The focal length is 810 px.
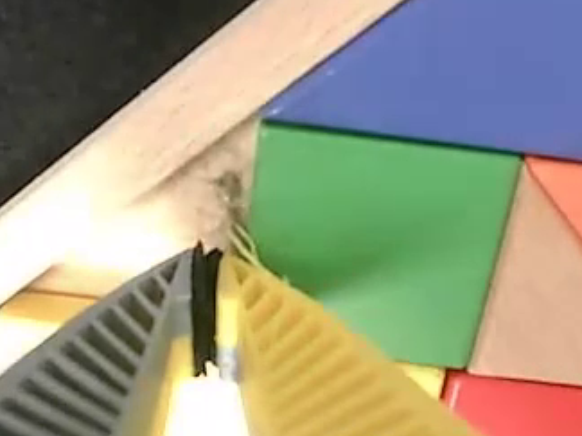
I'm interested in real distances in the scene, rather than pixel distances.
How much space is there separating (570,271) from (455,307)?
0.061ft

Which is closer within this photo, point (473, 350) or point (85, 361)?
point (85, 361)

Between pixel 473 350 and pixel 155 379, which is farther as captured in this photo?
pixel 473 350

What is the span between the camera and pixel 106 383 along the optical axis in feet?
0.32

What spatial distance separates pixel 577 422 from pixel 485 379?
0.02m

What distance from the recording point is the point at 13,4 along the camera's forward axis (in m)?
0.11

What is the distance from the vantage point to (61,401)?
0.09 meters

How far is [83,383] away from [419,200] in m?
0.06

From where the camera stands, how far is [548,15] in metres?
0.11

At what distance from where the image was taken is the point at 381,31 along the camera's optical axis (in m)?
0.11

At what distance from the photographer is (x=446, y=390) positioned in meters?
0.14

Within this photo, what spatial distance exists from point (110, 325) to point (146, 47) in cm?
3.9

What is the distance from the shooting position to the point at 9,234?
124 mm

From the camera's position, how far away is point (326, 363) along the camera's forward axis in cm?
10.3

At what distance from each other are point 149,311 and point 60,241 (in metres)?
0.03

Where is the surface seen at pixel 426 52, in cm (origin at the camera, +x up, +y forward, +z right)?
(2.3, 11.4, 1.9)

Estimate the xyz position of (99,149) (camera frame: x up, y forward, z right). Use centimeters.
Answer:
(1.0, 11.8, -2.8)

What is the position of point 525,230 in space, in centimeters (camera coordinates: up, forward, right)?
(-0.2, 12.9, 3.6)

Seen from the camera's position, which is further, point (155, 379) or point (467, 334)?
point (467, 334)

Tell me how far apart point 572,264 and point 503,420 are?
3.2 cm

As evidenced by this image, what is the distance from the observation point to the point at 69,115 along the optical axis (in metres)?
0.12
